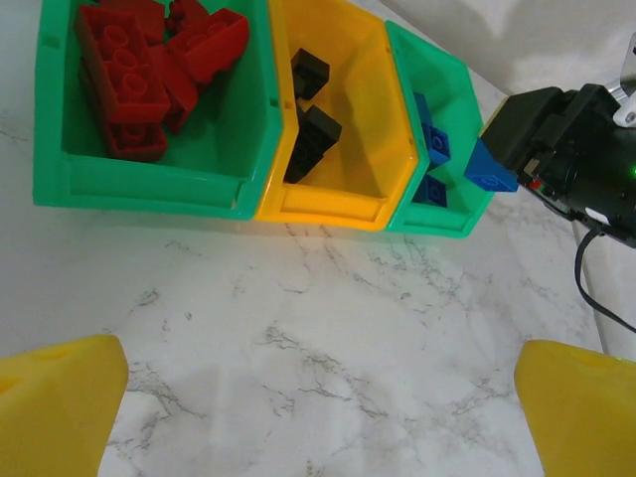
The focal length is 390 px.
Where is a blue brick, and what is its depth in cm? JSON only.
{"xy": [489, 167], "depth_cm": 28.9}
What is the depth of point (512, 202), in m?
0.548
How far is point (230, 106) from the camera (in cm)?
27.2
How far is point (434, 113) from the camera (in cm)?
42.3
